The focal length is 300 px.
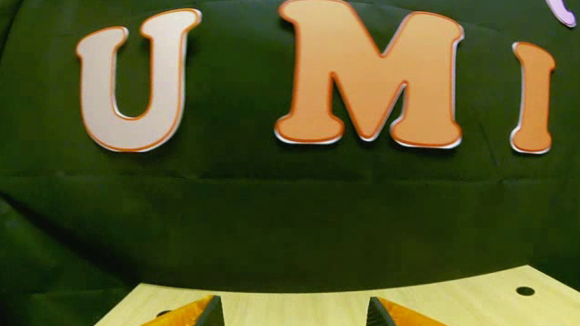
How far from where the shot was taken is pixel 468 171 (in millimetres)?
572

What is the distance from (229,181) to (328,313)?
393 millimetres

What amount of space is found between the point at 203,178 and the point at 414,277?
0.56 m

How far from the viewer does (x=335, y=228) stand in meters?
0.60

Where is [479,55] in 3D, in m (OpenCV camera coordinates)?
(0.422, -0.287, 0.522)

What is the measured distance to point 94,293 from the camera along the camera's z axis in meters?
0.61

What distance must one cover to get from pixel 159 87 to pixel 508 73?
774 mm

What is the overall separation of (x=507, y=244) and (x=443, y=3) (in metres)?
0.71

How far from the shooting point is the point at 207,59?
53.0cm

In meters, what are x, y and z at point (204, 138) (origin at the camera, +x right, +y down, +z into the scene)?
(-0.168, -0.056, 0.559)

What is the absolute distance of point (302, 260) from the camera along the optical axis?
2.028 feet

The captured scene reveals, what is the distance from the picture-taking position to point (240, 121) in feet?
1.81

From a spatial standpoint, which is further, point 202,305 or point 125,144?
point 125,144

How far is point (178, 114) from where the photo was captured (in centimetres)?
54.1

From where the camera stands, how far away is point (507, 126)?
0.55 metres

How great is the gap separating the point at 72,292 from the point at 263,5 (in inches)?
37.64

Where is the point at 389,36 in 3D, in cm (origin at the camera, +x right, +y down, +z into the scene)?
(19.8, -29.6, 52.0)

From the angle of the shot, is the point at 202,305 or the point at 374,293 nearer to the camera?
the point at 202,305

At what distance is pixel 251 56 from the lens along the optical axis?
0.53 meters

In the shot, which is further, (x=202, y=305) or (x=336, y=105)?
(x=336, y=105)

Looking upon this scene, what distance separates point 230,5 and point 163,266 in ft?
2.25
